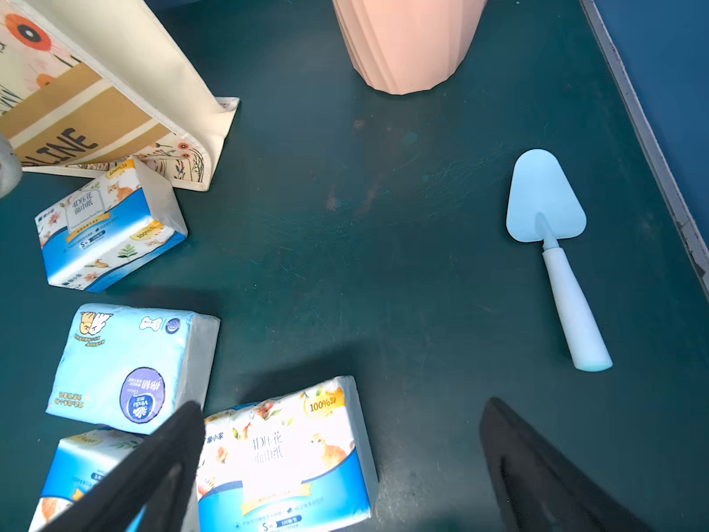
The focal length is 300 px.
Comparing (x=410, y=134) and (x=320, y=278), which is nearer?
(x=320, y=278)

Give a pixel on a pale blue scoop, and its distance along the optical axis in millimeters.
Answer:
(554, 257), 303 millimeters

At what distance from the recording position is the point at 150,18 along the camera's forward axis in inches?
11.61

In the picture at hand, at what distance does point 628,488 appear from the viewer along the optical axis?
26.9 centimetres

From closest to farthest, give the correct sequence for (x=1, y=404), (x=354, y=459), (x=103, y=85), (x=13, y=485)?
(x=354, y=459) → (x=103, y=85) → (x=13, y=485) → (x=1, y=404)

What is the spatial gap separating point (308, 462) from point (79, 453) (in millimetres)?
208

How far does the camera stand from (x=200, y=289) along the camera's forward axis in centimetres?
34.9

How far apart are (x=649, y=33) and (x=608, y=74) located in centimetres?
5.9

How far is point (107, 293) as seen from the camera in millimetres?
360

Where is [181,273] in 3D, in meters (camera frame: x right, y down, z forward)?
(-0.216, 0.008, 0.357)

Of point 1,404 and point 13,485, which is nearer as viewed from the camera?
point 13,485

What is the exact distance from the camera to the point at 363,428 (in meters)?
0.287

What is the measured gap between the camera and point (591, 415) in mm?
284

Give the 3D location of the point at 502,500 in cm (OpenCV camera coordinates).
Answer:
(4.2, 6.2, 9.1)

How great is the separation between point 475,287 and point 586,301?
0.300 feet

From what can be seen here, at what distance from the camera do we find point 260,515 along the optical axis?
221 mm

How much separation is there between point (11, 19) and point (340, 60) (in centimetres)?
33.6

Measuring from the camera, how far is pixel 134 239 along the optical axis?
1.023ft
